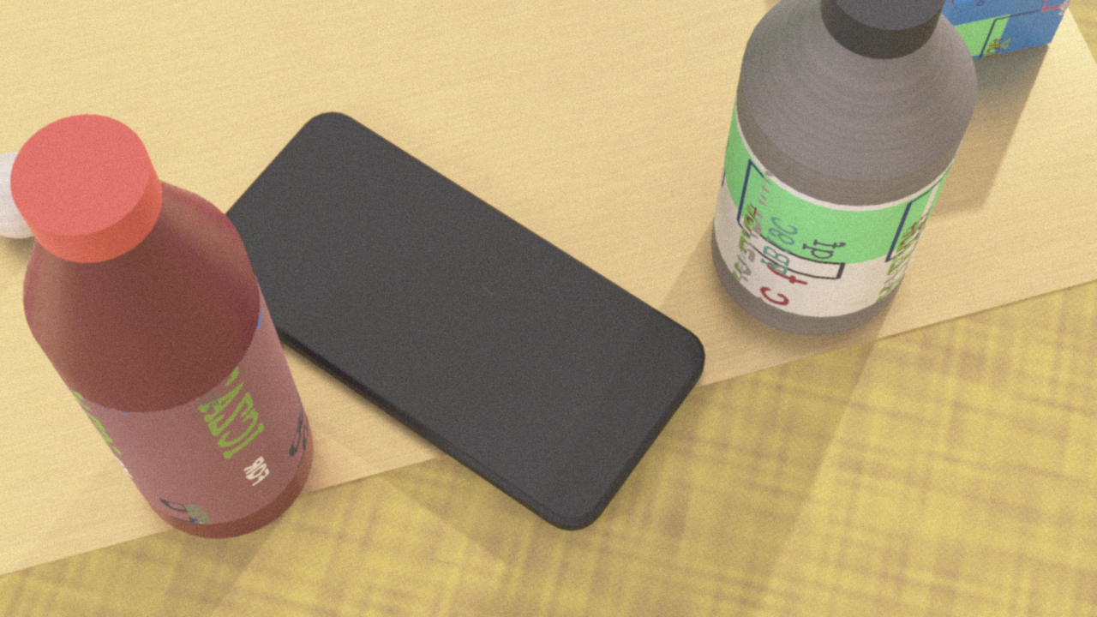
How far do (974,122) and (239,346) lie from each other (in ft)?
0.92

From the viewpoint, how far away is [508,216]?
0.55 m

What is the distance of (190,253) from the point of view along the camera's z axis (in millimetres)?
394

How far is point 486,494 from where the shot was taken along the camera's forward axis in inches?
20.51

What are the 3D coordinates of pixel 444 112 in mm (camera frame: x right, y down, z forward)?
(-35, -67, 578)

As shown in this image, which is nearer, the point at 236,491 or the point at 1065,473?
the point at 236,491

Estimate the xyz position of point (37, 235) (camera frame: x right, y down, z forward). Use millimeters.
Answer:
(-111, -16, 368)

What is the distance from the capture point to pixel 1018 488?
0.52m

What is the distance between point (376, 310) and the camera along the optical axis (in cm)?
53.8

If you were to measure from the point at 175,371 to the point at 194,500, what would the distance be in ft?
0.29

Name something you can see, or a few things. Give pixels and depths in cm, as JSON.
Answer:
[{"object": "phone", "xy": [462, 320], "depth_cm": 53.6}]

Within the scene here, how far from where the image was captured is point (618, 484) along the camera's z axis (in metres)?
0.51

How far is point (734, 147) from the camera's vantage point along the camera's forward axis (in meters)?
0.49

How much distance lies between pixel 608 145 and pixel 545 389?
95 millimetres

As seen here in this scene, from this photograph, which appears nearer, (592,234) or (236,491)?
(236,491)

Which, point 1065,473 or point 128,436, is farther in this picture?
point 1065,473

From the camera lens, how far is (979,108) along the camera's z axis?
1.894ft

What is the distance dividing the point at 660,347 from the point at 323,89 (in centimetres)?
15.0
